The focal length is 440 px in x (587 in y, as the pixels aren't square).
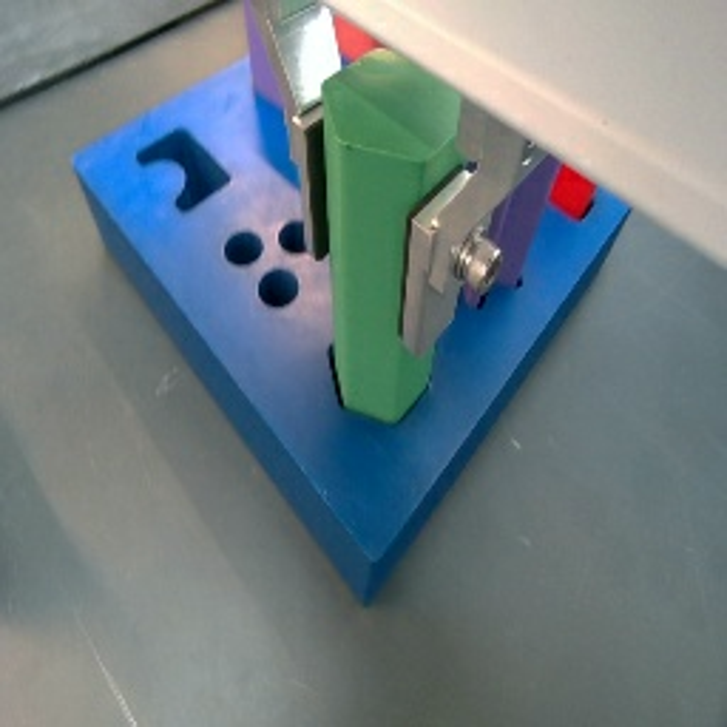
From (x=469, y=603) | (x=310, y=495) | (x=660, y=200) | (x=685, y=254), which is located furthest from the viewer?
(x=685, y=254)

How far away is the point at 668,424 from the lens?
0.805 ft

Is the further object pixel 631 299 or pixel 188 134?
pixel 631 299

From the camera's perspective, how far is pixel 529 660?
189mm

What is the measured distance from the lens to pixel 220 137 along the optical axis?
0.253 metres

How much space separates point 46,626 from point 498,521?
20.3cm

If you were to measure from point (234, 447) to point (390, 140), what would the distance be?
151 millimetres

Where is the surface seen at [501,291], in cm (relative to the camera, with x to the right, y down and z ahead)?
(7.1, -2.6, 21.4)

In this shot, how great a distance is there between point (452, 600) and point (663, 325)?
0.196 metres

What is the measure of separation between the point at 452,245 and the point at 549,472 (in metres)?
0.151

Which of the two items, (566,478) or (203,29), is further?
(203,29)

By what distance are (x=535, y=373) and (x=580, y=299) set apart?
0.059 meters

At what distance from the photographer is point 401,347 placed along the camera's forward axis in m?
0.154

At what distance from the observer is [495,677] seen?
18.5 cm

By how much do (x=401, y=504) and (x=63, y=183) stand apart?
0.289 m

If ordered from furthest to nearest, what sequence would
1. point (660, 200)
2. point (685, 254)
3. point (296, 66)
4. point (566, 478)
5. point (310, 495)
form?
point (685, 254)
point (566, 478)
point (310, 495)
point (296, 66)
point (660, 200)

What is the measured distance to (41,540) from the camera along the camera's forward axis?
19.8 cm

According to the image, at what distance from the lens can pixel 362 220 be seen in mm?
125

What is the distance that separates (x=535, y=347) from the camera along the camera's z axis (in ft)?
0.716

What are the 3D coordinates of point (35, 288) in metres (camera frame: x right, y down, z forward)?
(-0.190, -0.033, 0.261)

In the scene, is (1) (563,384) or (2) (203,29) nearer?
(1) (563,384)

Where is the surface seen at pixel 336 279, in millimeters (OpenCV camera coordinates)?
(-6, -21, 146)

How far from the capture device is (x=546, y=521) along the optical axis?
0.217m
